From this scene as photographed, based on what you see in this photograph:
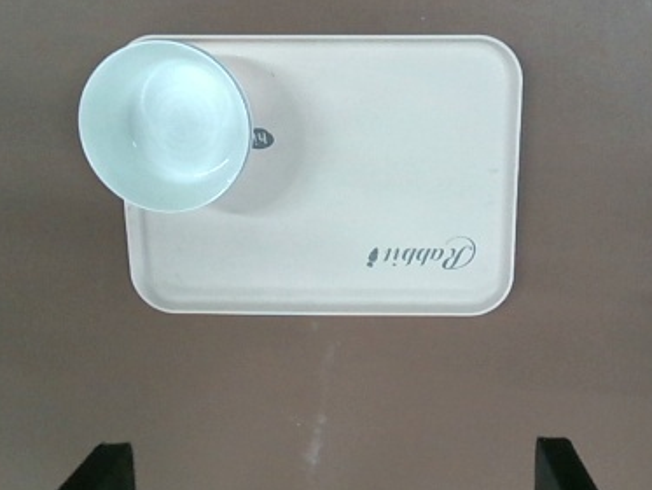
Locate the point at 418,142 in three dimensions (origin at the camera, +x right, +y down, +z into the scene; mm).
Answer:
(71, -78, 509)

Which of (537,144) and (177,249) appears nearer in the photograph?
(537,144)

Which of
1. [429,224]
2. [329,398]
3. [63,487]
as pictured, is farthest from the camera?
[329,398]

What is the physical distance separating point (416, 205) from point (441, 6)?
15.1 centimetres

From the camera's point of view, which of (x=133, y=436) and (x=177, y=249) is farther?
(x=133, y=436)

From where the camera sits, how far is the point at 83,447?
2.031 ft

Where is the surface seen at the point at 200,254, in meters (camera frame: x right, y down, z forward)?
(-0.100, 0.007, 0.554)

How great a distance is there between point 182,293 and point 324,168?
156 mm

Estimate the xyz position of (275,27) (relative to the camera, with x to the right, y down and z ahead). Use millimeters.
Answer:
(-37, -161, 495)

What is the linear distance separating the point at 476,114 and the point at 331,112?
109 mm

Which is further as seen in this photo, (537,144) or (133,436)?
(133,436)

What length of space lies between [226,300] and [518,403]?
0.26 metres

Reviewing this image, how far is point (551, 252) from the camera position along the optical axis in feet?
1.73

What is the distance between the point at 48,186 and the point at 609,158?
0.44m

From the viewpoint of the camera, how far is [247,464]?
610 millimetres

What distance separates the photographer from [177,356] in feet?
1.92

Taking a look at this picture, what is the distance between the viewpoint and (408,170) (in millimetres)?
516

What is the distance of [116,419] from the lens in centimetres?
60.8

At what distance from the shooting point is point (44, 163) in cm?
54.4

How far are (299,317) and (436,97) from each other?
20.9cm

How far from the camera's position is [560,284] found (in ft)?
1.76

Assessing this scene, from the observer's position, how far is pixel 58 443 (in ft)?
2.04

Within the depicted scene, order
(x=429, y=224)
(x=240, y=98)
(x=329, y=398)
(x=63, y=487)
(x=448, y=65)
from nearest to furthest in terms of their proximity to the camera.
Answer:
(x=63, y=487) → (x=240, y=98) → (x=448, y=65) → (x=429, y=224) → (x=329, y=398)
